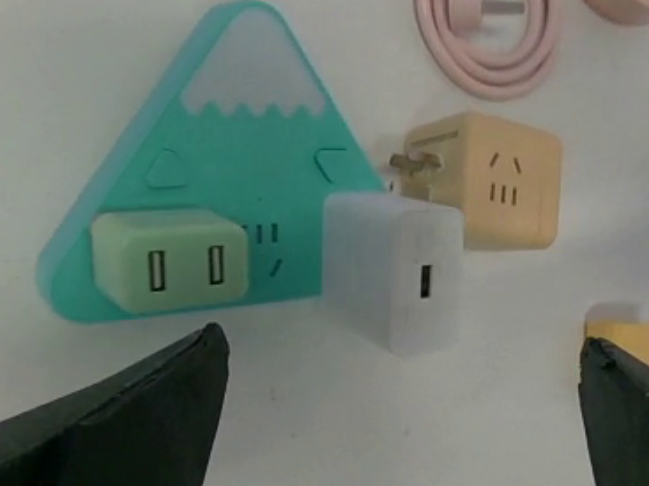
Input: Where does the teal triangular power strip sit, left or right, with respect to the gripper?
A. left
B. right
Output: A
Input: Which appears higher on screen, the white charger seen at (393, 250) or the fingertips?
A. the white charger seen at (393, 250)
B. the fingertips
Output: A
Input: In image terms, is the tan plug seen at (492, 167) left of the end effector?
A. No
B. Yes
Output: A
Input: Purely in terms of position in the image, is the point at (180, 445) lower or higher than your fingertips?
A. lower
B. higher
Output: A
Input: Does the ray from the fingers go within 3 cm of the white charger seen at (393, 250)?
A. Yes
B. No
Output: B
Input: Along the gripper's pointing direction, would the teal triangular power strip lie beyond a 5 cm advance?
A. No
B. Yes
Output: B
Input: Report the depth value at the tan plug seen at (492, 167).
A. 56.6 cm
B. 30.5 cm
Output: B
